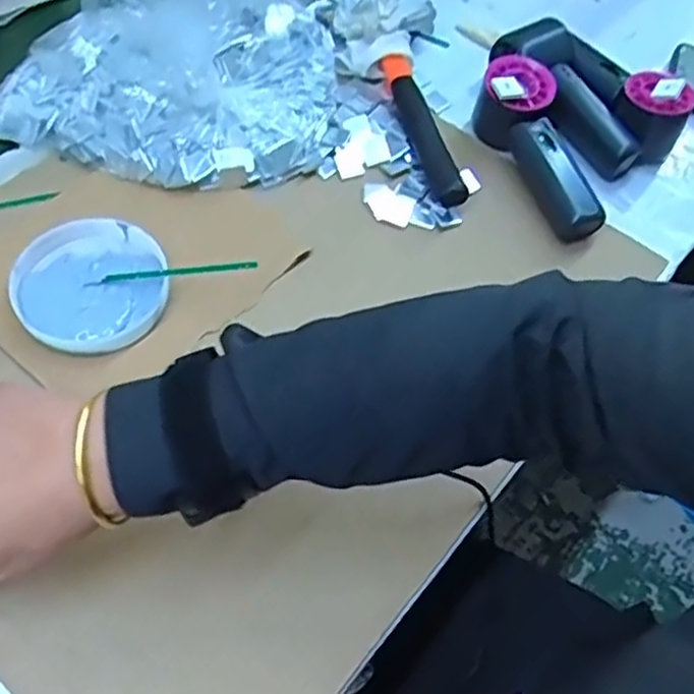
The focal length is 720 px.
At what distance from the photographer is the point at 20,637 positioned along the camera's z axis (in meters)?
0.39

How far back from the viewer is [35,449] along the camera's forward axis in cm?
33.2

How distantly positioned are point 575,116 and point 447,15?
19.9cm

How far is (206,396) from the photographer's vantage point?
31.7 centimetres

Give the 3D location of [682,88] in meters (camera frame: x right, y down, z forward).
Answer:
(0.265, -0.205, 0.569)

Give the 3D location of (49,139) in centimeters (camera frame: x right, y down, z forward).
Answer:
(-23.4, -16.3, 56.4)

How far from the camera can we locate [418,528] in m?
0.44

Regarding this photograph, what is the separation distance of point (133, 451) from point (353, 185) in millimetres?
326

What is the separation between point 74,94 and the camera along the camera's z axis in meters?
0.57

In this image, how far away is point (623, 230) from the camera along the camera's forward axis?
56.9 cm

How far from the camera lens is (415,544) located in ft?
1.45

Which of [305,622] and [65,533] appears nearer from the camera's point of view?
[65,533]

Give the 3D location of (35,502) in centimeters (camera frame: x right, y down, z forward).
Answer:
(-14.3, 7.1, 32.9)

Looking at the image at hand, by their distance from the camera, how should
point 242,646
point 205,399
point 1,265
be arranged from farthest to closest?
point 1,265, point 242,646, point 205,399

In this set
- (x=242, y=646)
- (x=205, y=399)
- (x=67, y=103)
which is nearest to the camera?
(x=205, y=399)

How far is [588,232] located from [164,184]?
1.068ft

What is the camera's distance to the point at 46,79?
585mm

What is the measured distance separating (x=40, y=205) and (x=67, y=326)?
0.12 m

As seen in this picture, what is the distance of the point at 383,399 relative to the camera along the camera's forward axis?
1.010ft

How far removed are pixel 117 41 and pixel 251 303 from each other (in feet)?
0.85

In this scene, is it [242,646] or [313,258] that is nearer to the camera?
[242,646]

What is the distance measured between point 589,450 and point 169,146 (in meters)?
0.39

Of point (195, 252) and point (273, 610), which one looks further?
point (195, 252)
